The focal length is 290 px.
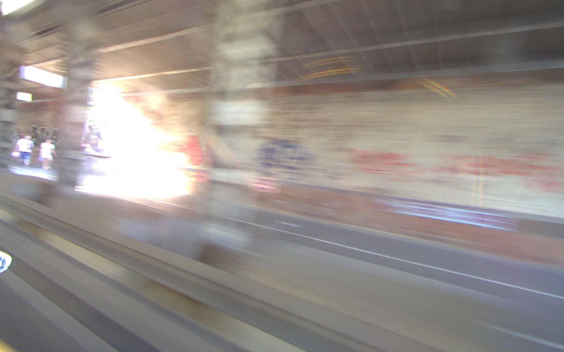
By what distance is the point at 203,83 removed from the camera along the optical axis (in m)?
3.03

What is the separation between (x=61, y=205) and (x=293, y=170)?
6703 millimetres

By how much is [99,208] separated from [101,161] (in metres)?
14.2

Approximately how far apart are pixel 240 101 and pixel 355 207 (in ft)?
19.5

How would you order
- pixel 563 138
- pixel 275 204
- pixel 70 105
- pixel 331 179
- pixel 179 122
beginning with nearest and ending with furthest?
pixel 70 105
pixel 563 138
pixel 331 179
pixel 275 204
pixel 179 122

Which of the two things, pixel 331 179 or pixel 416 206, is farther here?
pixel 331 179

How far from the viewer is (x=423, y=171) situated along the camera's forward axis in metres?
7.66

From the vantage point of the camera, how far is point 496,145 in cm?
686

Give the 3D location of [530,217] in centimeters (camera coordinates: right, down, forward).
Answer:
(548, 72, 642)

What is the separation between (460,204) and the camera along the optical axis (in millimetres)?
7203

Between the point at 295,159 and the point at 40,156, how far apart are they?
15.7m

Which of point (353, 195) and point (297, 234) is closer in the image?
point (297, 234)

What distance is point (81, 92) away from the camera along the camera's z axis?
481cm

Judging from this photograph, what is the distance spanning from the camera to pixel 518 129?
6.69m

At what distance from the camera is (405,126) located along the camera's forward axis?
7.93m

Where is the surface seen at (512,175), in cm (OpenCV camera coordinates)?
(529, -19, 671)

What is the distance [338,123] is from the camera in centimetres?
893

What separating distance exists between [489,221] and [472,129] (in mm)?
2161

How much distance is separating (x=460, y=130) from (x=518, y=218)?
2.33 meters

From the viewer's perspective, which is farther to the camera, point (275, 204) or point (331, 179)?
point (275, 204)

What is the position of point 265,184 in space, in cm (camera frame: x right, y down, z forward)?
(-62, 1, 1010)

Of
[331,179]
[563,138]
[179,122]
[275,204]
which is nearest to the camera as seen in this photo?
[563,138]

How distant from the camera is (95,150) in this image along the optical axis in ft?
52.7
